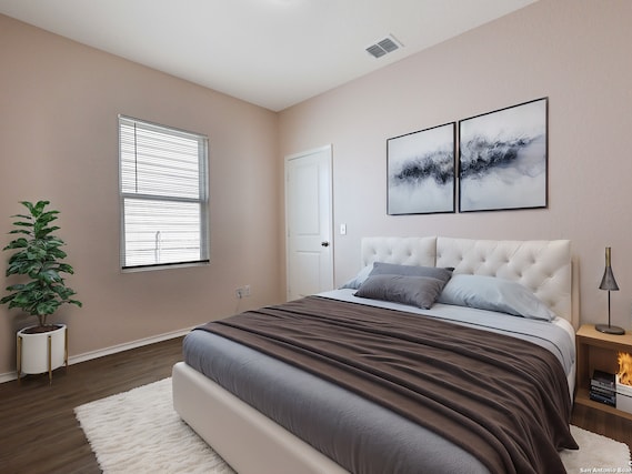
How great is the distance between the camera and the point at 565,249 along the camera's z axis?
7.27 feet

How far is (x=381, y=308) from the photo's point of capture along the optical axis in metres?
2.31

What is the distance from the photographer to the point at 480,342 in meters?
1.55

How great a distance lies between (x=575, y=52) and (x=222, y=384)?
324cm

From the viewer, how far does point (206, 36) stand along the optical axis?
2.83 metres

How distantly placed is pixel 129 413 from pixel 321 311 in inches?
55.3

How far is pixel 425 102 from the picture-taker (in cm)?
307

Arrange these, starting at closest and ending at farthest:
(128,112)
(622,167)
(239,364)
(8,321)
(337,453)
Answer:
(337,453) → (239,364) → (622,167) → (8,321) → (128,112)

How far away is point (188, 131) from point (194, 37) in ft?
3.51

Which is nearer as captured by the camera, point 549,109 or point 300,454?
point 300,454

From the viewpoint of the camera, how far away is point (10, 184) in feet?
8.48

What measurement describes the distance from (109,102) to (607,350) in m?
4.67

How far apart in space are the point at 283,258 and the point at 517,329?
326 centimetres

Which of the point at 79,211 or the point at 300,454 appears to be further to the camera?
the point at 79,211

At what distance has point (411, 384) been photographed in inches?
44.4

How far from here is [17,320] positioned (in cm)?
262

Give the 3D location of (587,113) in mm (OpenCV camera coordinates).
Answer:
(1946, -885, 2202)

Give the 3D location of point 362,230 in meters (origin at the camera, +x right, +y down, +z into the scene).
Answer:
(0.55, -0.08, 3.64)

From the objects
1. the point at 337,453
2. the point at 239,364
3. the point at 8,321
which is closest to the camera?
the point at 337,453

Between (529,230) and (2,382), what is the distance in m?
4.39

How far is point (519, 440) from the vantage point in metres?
0.93

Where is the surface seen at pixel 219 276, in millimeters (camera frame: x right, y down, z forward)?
(-1225, 508, 3954)
